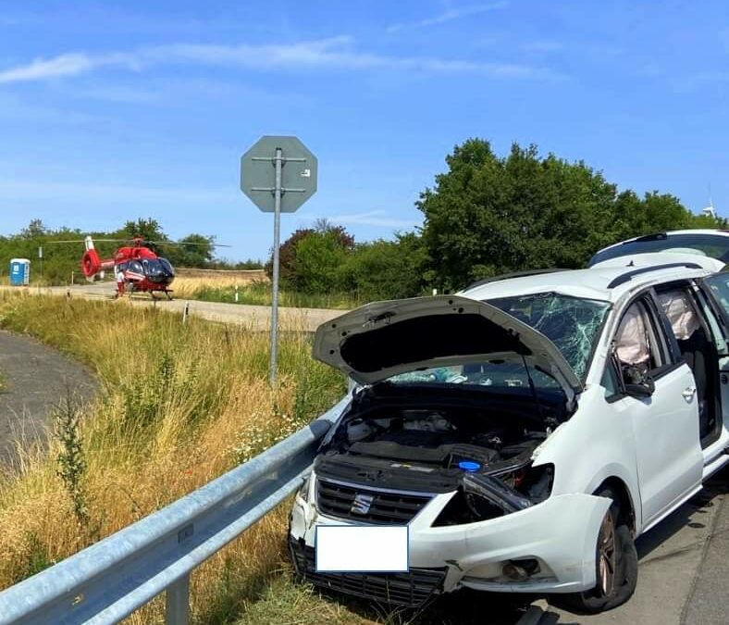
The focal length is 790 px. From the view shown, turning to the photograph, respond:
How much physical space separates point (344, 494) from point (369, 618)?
652 millimetres

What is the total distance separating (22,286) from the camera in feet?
119

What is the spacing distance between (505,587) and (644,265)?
324 cm

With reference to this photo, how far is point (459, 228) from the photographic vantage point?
124 feet

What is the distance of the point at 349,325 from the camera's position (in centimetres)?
466

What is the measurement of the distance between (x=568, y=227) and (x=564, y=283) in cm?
3303

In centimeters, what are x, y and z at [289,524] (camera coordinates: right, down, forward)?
(-42, 119, 441)

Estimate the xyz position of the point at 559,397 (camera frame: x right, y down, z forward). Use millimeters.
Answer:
(1083, 473, 4375)

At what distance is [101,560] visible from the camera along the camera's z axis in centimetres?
280

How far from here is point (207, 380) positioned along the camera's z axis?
8766mm

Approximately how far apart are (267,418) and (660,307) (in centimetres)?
377

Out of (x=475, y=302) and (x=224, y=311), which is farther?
(x=224, y=311)

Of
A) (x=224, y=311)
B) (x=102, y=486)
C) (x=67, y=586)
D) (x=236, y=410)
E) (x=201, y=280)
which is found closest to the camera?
(x=67, y=586)

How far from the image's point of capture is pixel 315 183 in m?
8.67

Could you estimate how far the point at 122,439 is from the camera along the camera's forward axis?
272 inches

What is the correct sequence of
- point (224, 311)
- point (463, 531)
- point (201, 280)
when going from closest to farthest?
1. point (463, 531)
2. point (224, 311)
3. point (201, 280)

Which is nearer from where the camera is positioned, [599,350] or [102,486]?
[599,350]

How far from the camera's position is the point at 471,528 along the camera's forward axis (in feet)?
11.9

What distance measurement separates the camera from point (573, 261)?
36625 millimetres

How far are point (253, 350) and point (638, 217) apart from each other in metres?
41.4

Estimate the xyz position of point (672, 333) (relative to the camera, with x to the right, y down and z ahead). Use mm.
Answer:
(2063, 143, 5277)

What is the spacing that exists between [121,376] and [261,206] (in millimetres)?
2583

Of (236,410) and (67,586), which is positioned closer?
(67,586)
